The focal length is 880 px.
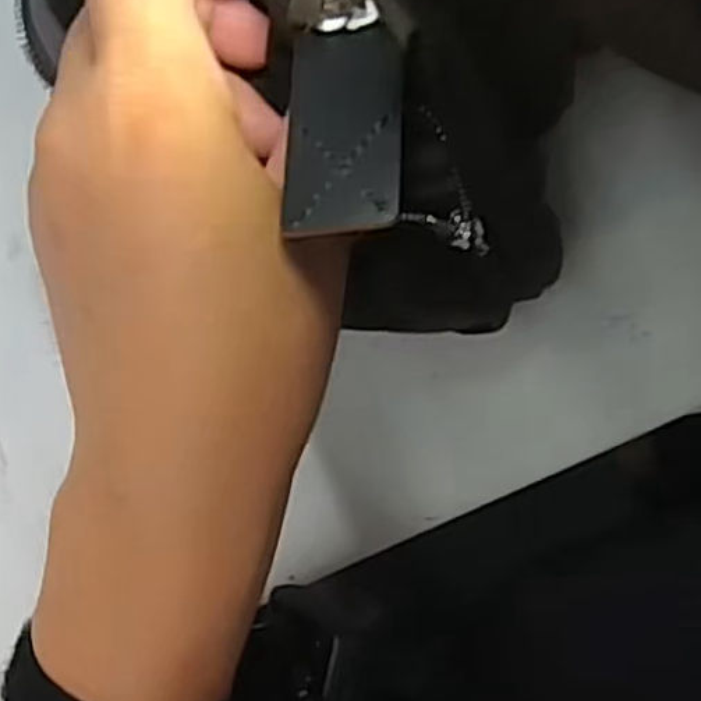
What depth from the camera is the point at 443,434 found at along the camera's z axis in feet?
1.137

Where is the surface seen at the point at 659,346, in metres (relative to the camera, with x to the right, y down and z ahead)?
(0.114, 0.000, 0.351)

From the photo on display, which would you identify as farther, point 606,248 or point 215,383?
point 606,248

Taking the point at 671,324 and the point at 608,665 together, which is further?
the point at 608,665

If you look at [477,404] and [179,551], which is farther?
[477,404]

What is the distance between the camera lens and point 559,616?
1.668ft

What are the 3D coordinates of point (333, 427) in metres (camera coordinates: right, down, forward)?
(-0.007, 0.030, 0.341)

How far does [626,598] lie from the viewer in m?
0.515

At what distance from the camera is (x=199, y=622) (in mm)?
200

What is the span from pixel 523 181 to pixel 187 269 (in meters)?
0.120

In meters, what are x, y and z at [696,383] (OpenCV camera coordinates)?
(0.127, 0.014, 0.351)

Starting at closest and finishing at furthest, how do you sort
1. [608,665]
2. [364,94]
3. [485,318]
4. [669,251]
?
[364,94]
[485,318]
[669,251]
[608,665]

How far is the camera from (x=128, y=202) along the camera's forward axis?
0.187 m

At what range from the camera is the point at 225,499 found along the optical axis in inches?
7.84

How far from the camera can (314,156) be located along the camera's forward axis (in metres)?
0.201

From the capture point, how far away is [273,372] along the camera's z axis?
197 mm

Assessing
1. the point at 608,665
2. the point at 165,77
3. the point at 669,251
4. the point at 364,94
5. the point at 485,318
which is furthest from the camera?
the point at 608,665

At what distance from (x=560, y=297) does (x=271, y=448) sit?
0.603ft

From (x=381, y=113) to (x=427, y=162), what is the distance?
0.052 m

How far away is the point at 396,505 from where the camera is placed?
1.116ft

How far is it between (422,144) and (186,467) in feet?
0.371

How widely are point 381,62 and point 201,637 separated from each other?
138 millimetres
